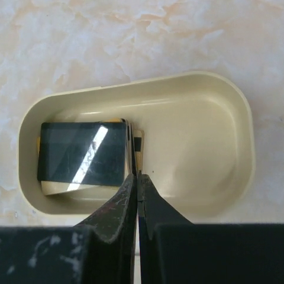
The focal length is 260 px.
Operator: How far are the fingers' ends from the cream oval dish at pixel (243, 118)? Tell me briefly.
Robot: 0.103 metres in a straight line.
